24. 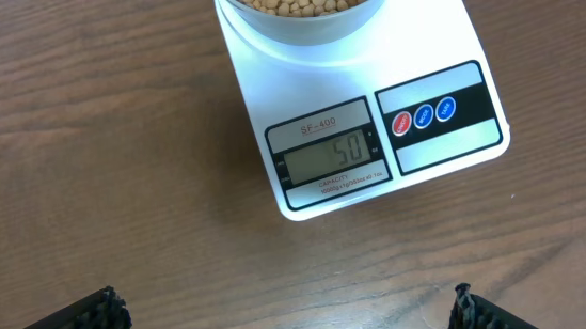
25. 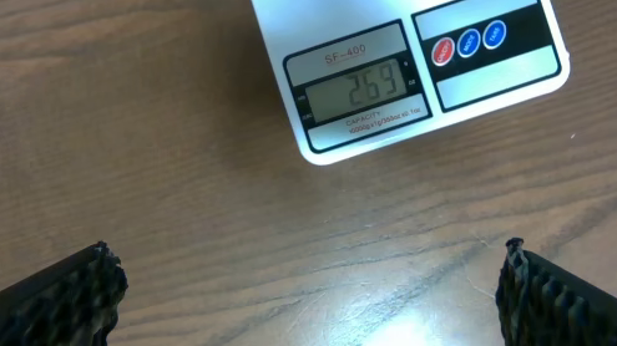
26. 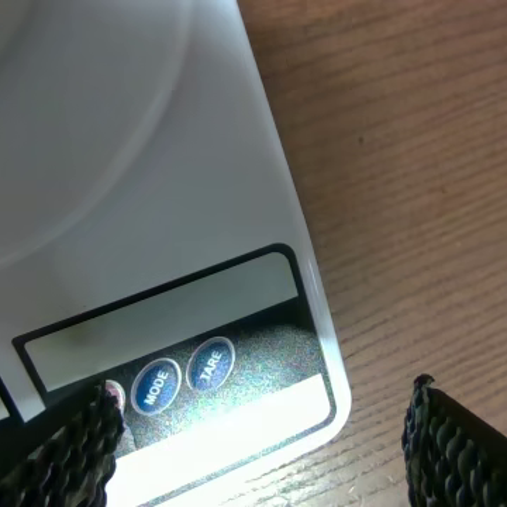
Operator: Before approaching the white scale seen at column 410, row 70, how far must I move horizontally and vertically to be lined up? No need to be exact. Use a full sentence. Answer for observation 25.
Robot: To center the white scale seen at column 410, row 70 on the tool axis, the gripper moves 5 cm right and 1 cm up.
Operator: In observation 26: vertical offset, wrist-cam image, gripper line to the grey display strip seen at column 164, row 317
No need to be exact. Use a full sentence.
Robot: In the wrist view, the vertical jog that puts the tool tip in line with the grey display strip seen at column 164, row 317 is 1 cm up.
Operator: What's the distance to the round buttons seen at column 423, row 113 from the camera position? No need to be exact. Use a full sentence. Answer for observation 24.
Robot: The estimated depth of the round buttons seen at column 423, row 113 from the camera is 22 cm.
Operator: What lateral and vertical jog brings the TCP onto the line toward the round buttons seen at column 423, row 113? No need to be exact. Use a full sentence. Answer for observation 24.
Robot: Lining the jaws up with the round buttons seen at column 423, row 113 requires a translation of 8 cm right and 2 cm up.
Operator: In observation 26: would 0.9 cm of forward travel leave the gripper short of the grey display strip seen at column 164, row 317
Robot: yes
